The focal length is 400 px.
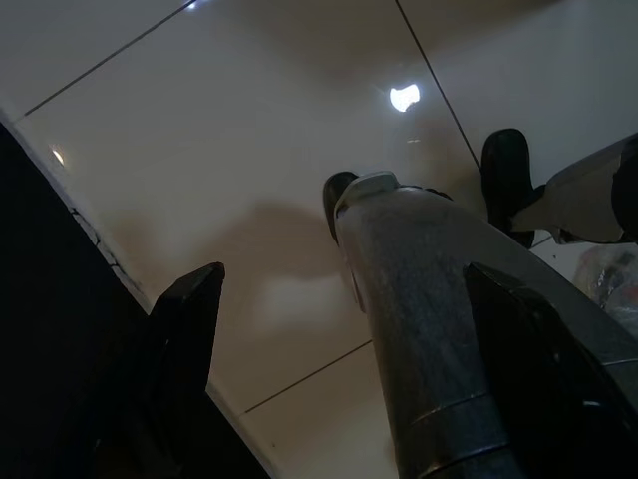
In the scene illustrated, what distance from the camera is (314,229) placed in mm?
571

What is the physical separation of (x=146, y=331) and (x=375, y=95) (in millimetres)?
524

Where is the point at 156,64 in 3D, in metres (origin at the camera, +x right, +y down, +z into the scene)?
(-0.216, -0.233, 0.523)

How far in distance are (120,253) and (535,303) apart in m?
0.564

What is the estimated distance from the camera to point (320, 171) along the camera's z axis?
0.557 m

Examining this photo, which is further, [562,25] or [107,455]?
[562,25]

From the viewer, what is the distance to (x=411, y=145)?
55.6 centimetres

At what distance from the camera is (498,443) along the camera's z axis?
86mm

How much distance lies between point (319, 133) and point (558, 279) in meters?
0.456

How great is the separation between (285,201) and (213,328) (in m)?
0.466

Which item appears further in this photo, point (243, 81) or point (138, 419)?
point (243, 81)

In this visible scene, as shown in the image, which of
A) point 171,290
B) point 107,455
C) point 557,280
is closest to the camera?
point 107,455

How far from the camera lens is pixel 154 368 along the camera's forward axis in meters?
0.069

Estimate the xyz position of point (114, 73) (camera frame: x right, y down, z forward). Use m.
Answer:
(-0.270, -0.220, 0.520)

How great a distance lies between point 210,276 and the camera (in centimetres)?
10.2

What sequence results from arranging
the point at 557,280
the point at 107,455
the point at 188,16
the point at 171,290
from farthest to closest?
the point at 188,16
the point at 557,280
the point at 171,290
the point at 107,455

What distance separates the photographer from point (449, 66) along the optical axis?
54.2 centimetres

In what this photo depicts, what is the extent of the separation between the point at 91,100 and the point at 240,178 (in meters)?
0.219

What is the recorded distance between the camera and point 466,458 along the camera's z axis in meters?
0.085

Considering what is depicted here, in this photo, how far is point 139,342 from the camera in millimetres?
74

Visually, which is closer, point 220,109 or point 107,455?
point 107,455

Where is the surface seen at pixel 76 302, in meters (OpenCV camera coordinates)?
(-0.307, 0.079, 0.500)

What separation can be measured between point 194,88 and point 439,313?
51.2 cm
